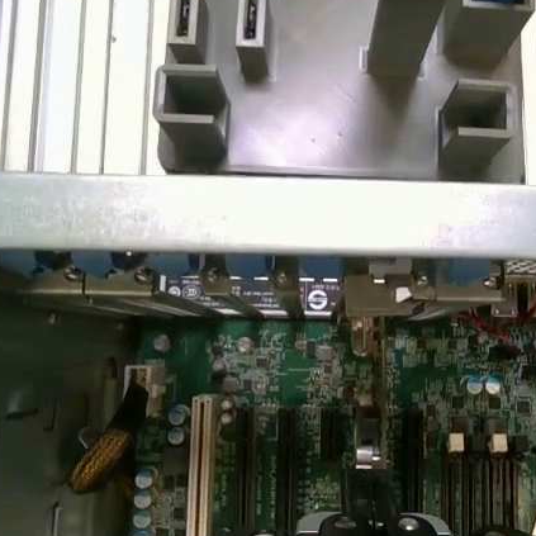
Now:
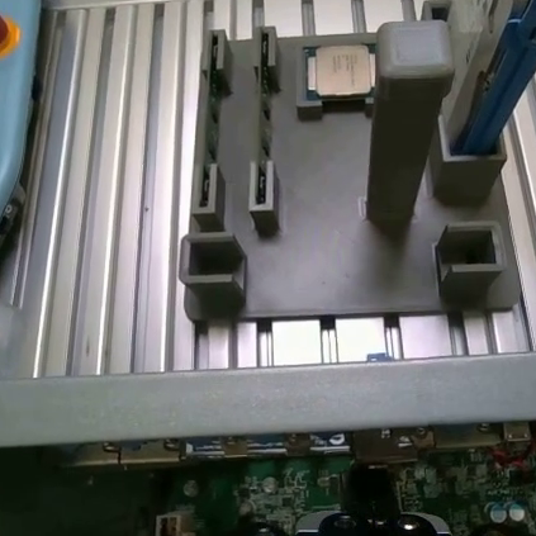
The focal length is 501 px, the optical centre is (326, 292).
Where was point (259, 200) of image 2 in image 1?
[247, 35]
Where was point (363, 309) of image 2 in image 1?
[355, 172]
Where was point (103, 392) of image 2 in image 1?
[61, 192]
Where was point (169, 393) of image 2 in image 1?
[142, 199]
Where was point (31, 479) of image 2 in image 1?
out of view
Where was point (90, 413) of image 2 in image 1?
[46, 215]
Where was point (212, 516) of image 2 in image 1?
[183, 371]
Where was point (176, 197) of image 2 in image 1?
[150, 26]
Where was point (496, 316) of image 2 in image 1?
hidden
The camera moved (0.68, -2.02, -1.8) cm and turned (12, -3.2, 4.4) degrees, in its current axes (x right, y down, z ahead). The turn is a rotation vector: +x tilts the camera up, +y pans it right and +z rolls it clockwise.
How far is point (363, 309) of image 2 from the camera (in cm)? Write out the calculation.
In image 1: (355, 172)
Lens distortion: small
Corrected for the turn = (355, 172) rotated by (-12, 3.2, -4.4) degrees = (377, 276)
Parallax in y = 276 − 309 = -33 px
Pixels from centre = 276 − 292 = -16 px
Depth = (focal length × move down − pixels from centre × move ahead) / parallax = (501 × (-2.02) − (-16) × (-1.8)) / (-33) = (-1012.02 − 28.8) / (-33) = -1040.82 / (-33) = 31.5 cm
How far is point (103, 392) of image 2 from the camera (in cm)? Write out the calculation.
In image 1: (61, 192)
Lens distortion: small
Corrected for the turn = (61, 192) rotated by (-12, 3.2, -4.4) degrees = (97, 318)
Parallax in y = 318 − 392 = -74 px
Pixels from centre = 318 − 292 = 26 px
Depth = (focal length × move down − pixels from centre × move ahead) / parallax = (501 × (-2.02) − 26 × (-1.8)) / (-74) = (-1012.02 − (-46.8)) / (-74) = -965.22 / (-74) = 13.0 cm
